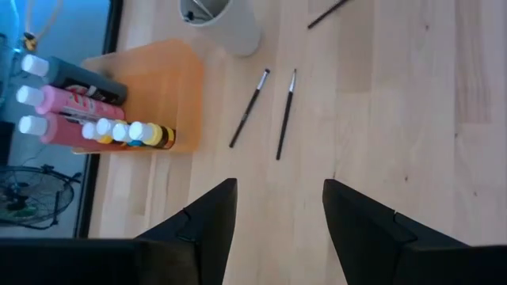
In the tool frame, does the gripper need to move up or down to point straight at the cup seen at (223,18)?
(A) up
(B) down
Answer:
A
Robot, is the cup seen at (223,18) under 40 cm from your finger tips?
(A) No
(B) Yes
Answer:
B
